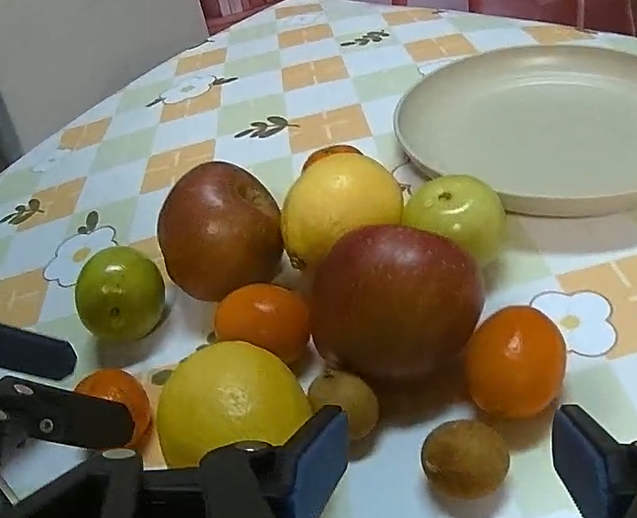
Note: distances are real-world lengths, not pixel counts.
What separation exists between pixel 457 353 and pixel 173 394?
103 millimetres

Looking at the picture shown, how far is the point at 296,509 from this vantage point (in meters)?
0.092

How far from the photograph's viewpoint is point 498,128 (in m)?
0.362

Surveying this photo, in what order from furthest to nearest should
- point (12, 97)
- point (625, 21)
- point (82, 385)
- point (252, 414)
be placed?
1. point (12, 97)
2. point (625, 21)
3. point (82, 385)
4. point (252, 414)

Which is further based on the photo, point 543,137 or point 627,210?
point 543,137

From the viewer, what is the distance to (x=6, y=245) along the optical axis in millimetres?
416

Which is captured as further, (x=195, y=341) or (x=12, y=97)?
(x=12, y=97)

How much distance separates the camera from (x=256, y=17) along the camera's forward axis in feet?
2.285

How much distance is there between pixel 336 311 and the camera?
0.723 feet

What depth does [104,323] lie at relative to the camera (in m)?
0.276

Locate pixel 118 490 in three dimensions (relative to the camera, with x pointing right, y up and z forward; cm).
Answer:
(-3.1, -3.3, 8.2)

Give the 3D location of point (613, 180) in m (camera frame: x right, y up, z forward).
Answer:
(0.158, 0.044, 0.299)

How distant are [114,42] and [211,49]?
74.5 cm

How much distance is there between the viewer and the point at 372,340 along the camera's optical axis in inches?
8.31

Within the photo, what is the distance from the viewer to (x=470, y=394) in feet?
0.739

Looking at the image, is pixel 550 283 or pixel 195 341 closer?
pixel 550 283

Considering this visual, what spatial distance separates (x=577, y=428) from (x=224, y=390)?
0.387ft

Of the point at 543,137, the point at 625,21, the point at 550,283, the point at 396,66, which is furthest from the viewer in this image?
the point at 625,21

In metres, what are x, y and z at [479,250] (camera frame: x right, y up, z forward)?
(0.069, 0.004, 0.253)

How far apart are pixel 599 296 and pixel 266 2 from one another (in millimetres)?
823

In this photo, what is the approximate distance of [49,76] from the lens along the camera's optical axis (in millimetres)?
1276

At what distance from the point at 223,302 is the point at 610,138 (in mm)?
243

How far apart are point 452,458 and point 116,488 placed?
0.415 ft
